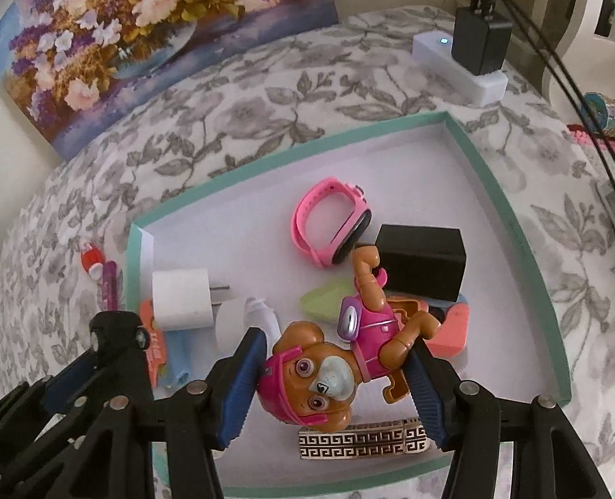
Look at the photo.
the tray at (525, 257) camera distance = 14.0 cm.
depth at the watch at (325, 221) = 20.6 cm.
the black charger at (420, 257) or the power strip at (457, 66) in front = The black charger.
